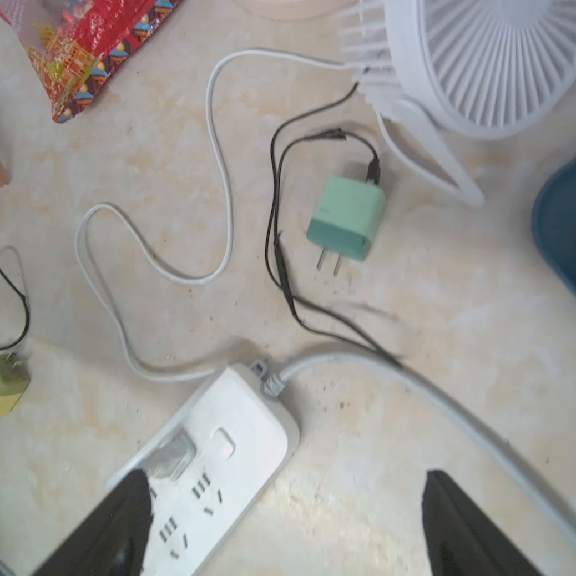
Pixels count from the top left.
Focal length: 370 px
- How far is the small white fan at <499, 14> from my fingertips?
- My estimate: 19.6 cm.
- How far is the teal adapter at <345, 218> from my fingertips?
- My estimate: 17.3 cm.
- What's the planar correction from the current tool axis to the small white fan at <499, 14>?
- It's 9.5 cm right and 10.4 cm up in the gripper's frame.
